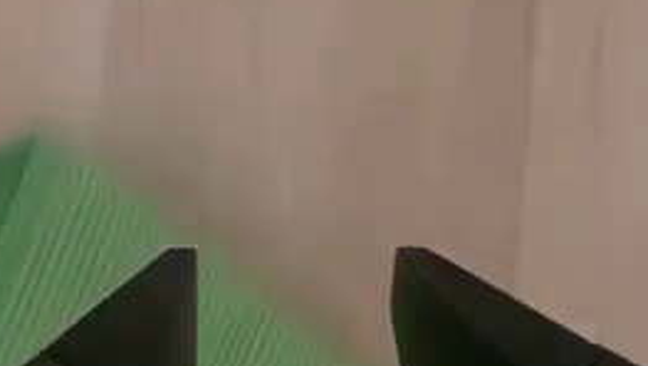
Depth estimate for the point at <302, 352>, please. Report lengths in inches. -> 6 in.
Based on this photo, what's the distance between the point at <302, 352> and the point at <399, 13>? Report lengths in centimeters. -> 7 cm.
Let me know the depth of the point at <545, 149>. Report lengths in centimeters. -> 18 cm.
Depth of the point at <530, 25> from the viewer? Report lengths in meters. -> 0.18 m.
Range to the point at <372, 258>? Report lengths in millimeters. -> 171 mm.
